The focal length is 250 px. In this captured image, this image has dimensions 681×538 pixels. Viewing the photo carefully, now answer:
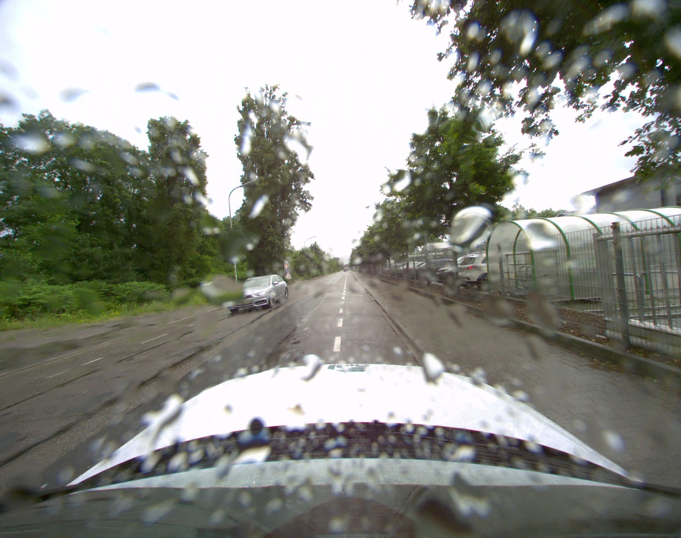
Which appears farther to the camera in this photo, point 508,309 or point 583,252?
point 583,252

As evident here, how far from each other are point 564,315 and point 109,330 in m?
14.3

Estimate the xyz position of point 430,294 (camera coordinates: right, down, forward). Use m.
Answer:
(3.40, 1.08, 10.20)

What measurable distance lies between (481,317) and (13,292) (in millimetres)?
29528

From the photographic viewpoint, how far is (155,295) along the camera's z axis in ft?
94.0

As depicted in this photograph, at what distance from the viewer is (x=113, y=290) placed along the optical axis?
28.8 meters

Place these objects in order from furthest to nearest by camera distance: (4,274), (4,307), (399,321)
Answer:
(4,274) > (4,307) > (399,321)

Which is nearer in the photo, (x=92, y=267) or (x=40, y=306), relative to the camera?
(x=40, y=306)

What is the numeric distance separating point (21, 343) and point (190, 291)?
1426 inches

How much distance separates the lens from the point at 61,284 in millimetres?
24689

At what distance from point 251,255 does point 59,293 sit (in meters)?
17.6

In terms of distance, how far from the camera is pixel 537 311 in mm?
5451

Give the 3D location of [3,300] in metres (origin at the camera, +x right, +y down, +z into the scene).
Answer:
(-22.39, 2.13, 16.67)

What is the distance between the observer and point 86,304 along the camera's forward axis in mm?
23539

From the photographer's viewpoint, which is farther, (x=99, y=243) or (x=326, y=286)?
(x=99, y=243)

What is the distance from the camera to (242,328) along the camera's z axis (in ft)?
35.0

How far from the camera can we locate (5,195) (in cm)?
2505

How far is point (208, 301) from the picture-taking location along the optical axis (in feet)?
56.0

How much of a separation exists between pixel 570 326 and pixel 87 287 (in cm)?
3485

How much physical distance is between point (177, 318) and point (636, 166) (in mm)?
13919

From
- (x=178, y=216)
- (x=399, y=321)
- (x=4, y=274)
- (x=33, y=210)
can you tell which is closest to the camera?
(x=399, y=321)

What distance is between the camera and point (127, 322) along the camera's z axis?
11332 millimetres

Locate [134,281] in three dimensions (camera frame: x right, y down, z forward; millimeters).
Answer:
(-22910, 1520, 27738)
